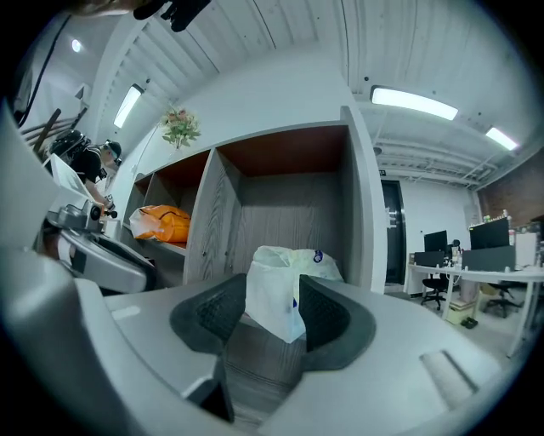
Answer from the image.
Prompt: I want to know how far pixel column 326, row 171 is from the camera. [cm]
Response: 27.8 cm

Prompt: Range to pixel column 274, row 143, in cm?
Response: 21.8 cm

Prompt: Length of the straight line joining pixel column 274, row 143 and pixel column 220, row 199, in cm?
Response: 15.7 cm

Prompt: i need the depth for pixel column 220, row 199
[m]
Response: 0.260 m

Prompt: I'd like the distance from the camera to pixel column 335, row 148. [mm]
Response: 206 mm

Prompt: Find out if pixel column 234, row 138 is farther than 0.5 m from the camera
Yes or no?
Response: no

